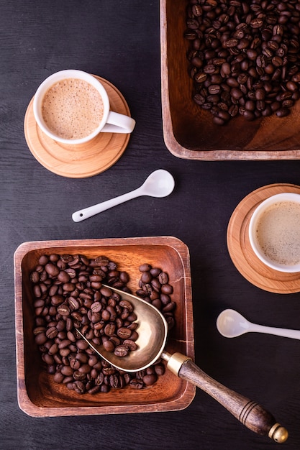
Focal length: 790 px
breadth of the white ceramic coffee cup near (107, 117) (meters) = 0.064
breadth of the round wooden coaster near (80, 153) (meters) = 0.094
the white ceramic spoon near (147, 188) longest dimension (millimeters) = 103
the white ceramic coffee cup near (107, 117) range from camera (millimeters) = 699
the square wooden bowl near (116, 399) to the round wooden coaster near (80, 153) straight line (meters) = 0.228
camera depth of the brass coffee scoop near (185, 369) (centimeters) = 66.6
